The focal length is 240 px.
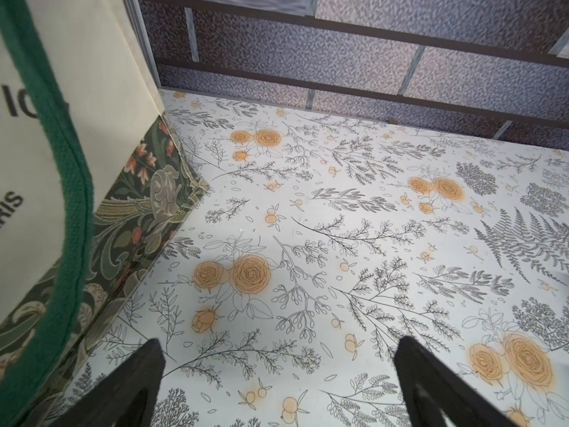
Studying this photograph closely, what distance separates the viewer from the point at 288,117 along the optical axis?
41.4cm

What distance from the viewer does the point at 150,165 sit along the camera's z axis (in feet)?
0.660

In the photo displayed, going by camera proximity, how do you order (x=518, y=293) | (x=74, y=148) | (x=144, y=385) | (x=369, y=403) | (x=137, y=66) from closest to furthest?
(x=144, y=385)
(x=74, y=148)
(x=137, y=66)
(x=369, y=403)
(x=518, y=293)

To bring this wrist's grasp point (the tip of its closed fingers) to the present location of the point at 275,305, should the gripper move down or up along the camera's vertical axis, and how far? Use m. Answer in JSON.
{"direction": "down", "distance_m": 0.033}

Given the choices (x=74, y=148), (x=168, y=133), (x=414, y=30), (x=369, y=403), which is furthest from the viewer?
(x=414, y=30)

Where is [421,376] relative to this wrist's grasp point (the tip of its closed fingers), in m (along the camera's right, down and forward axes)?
(0.049, 0.001, -0.014)

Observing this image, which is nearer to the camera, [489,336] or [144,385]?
[144,385]

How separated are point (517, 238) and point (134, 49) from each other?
0.454 m

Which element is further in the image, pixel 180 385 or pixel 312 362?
pixel 312 362

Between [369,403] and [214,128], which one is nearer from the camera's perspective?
[369,403]

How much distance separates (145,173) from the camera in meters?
0.197

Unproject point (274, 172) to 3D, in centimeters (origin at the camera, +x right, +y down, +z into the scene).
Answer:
(-1.5, -5.5, 33.7)

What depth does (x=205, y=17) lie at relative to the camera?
0.365 metres

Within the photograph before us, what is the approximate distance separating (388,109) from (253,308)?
0.406m

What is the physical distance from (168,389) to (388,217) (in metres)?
0.287

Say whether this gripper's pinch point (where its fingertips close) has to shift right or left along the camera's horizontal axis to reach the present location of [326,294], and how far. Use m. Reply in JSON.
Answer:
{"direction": "right", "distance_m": 0.047}

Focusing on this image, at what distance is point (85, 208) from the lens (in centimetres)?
11.5

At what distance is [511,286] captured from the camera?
0.276 metres

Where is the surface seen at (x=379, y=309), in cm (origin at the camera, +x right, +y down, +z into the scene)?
(9.4, 9.0, 24.4)

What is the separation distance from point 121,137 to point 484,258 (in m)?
0.389

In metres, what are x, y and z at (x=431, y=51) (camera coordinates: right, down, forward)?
(0.225, -0.233, 0.375)

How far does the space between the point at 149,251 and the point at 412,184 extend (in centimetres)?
34.8

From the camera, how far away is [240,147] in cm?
35.8

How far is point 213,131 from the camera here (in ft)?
1.219

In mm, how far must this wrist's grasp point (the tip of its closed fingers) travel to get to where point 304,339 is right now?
137

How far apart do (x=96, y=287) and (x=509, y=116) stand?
636 millimetres

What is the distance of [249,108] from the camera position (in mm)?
414
